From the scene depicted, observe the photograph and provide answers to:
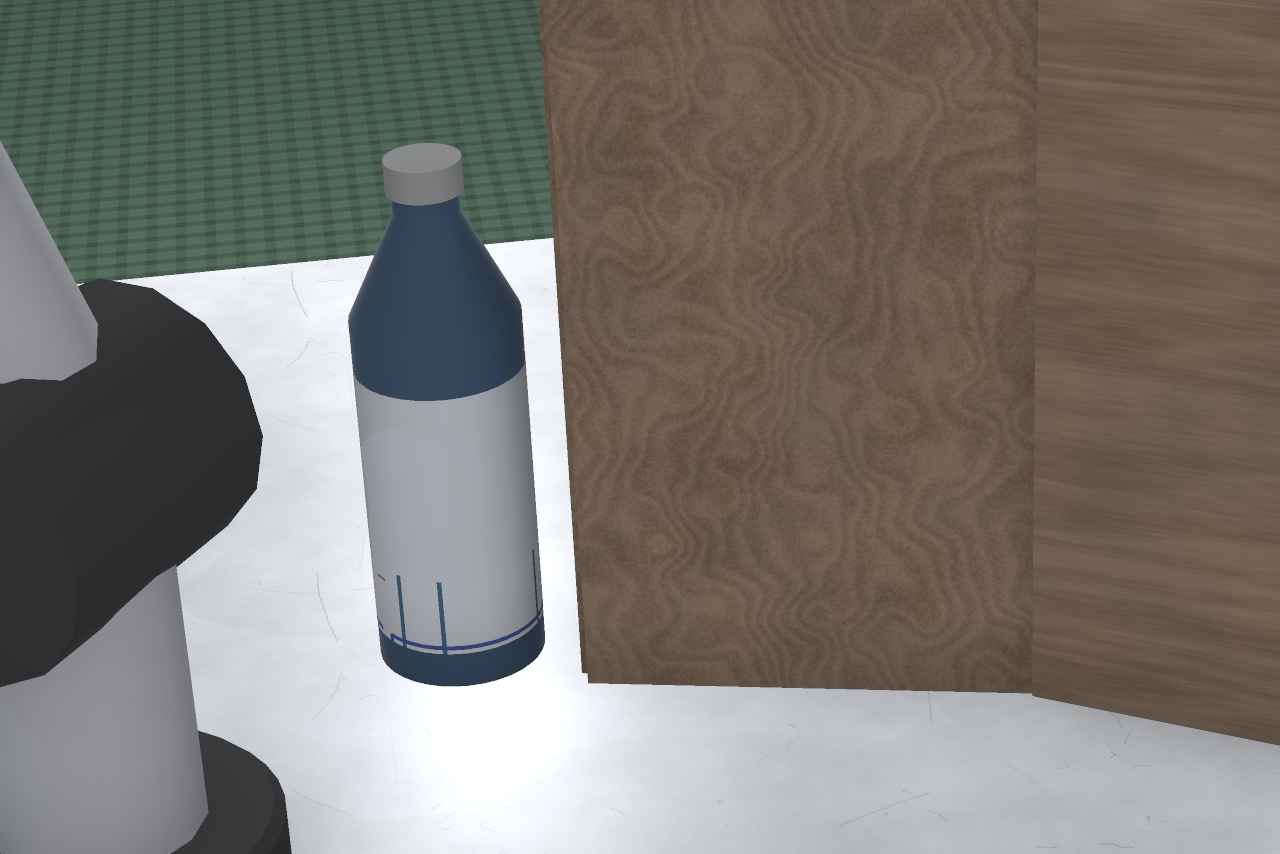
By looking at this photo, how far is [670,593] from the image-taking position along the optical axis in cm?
123.4

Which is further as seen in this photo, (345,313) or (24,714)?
(345,313)

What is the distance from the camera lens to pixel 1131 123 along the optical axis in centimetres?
110.5

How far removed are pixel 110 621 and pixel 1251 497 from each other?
410mm

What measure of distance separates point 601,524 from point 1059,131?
240 millimetres

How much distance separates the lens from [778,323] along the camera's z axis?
1175 millimetres

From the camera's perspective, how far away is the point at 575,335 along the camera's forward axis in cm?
118.8

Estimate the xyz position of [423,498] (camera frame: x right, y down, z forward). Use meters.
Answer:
(-0.083, 0.028, 1.222)

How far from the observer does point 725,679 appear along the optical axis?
124.9 cm

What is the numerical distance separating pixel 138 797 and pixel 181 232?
94.23 inches

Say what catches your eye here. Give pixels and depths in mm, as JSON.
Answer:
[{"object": "bottle", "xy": [445, 438], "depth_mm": 1210}]

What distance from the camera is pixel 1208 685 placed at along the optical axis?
1191 mm

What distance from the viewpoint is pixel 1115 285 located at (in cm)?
113.5

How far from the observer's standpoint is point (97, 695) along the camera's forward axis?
1.062 metres

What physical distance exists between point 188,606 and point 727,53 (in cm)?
36.2

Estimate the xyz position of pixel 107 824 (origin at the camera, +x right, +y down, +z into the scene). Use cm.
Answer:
(-18.2, 13.6, 108.3)

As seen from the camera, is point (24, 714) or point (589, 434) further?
point (589, 434)

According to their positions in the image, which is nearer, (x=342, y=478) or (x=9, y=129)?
(x=342, y=478)
